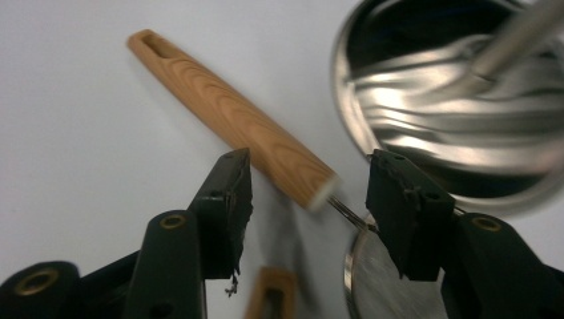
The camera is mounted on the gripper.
[request] Distance of the spot at pixel column 36, row 154 relative to the spot at pixel column 113, row 138? In centimetres, please. Roughly is fine. Tell me briefly.
[reply] Somewhere around 4 cm.
[request] Distance of the spot at pixel column 16, row 193 relative to the wooden-handled utensil seen at column 233, row 120? In centimetres, please. Roughly is fine. Tell me briefly.
[reply] Somewhere around 10 cm.
[request] Distance of the spot at pixel column 198, row 125 relative to the spot at pixel column 411, row 231? In centimetres, please. Roughly is fine. Tell me briefly.
[reply] Somewhere around 11 cm.
[request] Distance of the spot at pixel column 536, row 91 relative to the spot at pixel column 373, row 32? In centimetres, please. Roughly is fine. Tell me briefly.
[reply] Somewhere around 9 cm.
[request] Let me know the depth of the wooden-handled utensil seen at column 233, row 120. In centimetres, please. Roughly is fine. Tell me briefly.
[reply] Looks like 13 cm.
[request] Pick the farther one: the spot at pixel column 411, row 231 or the spot at pixel column 16, row 193. Answer in a sentence.
[reply] That would be the spot at pixel column 16, row 193.
[request] I'd like the distance from the camera to the spot at pixel column 536, row 91. In centimetres, please. Roughly is fine. Tell me briefly.
[reply] About 15 cm.
[request] Are the camera and the spot at pixel column 198, row 125 separated by more than 9.2 cm?
[reply] Yes
